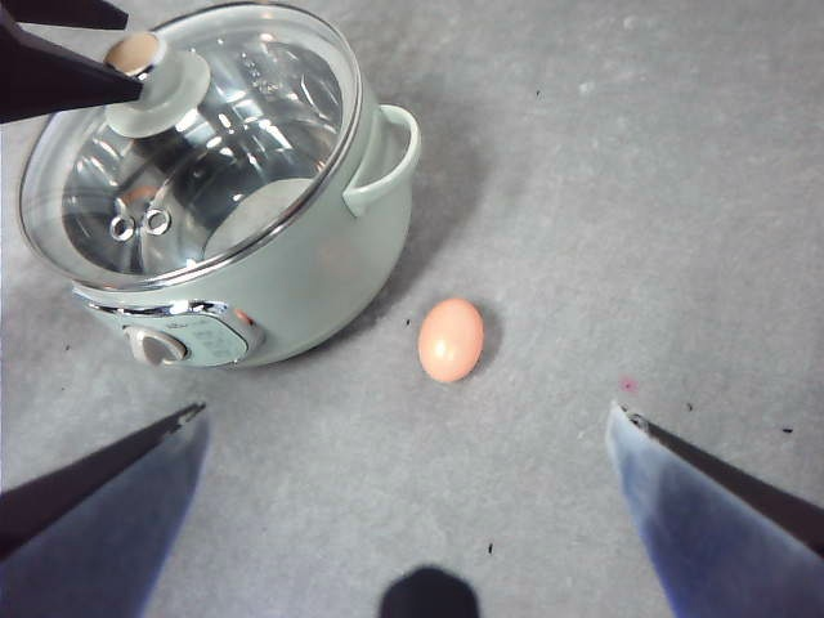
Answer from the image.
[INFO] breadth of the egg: 1.7 in
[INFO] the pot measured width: 8.9 in
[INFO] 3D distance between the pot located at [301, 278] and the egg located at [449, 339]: 4.0 in
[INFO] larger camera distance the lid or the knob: the lid
